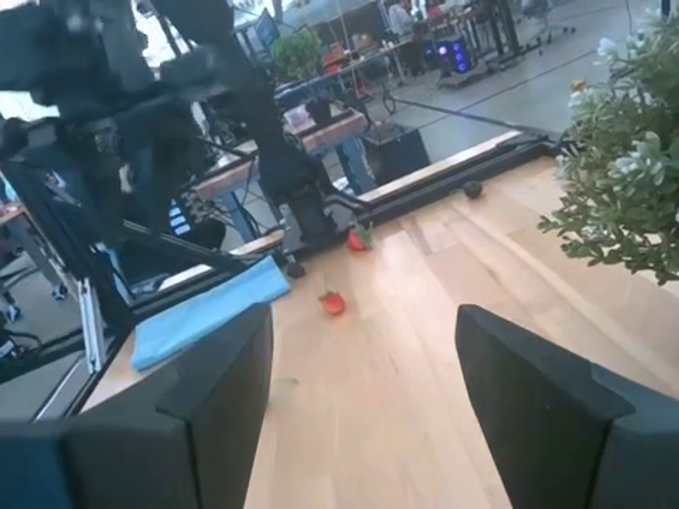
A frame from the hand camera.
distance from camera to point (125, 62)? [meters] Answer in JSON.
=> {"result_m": 0.286}
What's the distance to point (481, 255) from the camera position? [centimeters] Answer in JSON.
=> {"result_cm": 52.2}
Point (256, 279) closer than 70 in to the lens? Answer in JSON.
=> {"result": true}
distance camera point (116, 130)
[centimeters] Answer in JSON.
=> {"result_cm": 30.2}
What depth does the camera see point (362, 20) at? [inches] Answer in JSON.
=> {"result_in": 179.1}
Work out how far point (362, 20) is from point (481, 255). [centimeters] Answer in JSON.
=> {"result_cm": 466.4}
